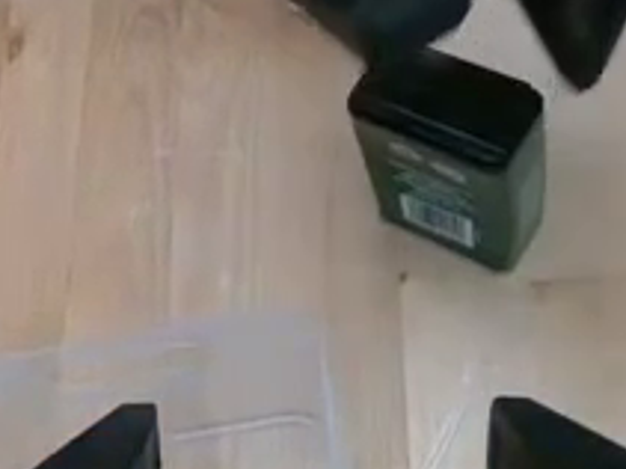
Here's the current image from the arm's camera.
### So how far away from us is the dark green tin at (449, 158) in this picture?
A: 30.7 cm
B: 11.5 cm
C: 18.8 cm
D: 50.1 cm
A

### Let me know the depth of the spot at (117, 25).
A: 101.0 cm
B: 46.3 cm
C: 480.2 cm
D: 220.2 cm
B

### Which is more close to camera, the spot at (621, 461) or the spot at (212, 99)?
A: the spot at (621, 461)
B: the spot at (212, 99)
A

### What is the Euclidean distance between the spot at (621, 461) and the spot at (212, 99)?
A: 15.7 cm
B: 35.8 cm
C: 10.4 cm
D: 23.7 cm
B

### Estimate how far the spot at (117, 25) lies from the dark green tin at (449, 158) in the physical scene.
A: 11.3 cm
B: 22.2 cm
B

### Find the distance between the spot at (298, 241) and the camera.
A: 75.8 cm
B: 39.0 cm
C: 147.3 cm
B

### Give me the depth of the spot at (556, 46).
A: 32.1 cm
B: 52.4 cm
A

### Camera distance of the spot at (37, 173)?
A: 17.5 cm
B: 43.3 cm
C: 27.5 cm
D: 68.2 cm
B

